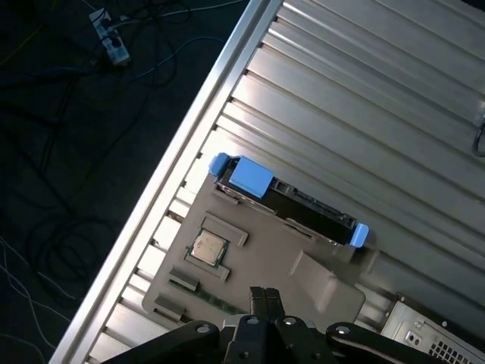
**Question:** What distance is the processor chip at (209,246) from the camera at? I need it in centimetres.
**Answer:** 34.7

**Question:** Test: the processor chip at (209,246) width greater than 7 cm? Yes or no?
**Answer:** no

